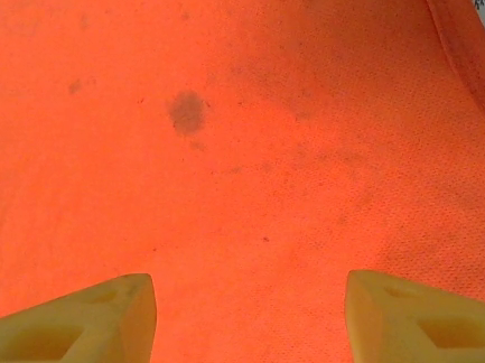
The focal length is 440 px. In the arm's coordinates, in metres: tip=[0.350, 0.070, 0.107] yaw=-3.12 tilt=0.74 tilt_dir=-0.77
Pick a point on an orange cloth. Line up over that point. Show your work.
Orange cloth: at (215, 75)
Where the gripper would land: (376, 226)
Offset right in the picture ~ -0.075 m
Offset up in the picture ~ 0.068 m
Picture right, in the arm's axes = (cos(yaw), sin(yaw)) = (cos(-3.12), sin(-3.12)) = (-1.000, -0.022)
Picture up, in the arm's axes = (-sin(yaw), cos(yaw)) = (0.022, -1.000)
Move = offset right * picture right + offset up * picture up = -0.075 * (-1.000, -0.022) + 0.068 * (0.022, -1.000) = (0.076, -0.066) m
Target = tip + move = (0.350, 0.070) + (0.076, -0.066) = (0.426, 0.004) m
Length of the move = sqrt(0.076**2 + (-0.066)**2) = 0.101 m
Already lined up (within 0.02 m)? 0.101 >= 0.02, so no
